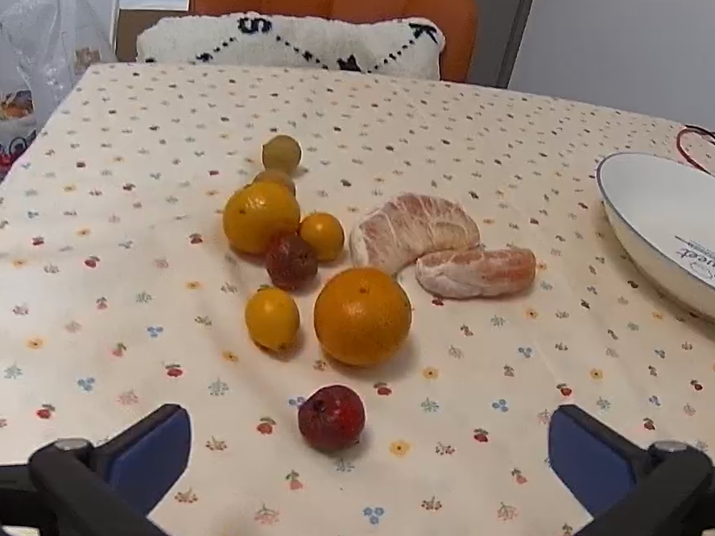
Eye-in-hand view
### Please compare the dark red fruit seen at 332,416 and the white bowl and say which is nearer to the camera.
The dark red fruit

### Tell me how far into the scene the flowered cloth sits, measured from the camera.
262 mm

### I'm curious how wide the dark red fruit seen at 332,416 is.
25 mm

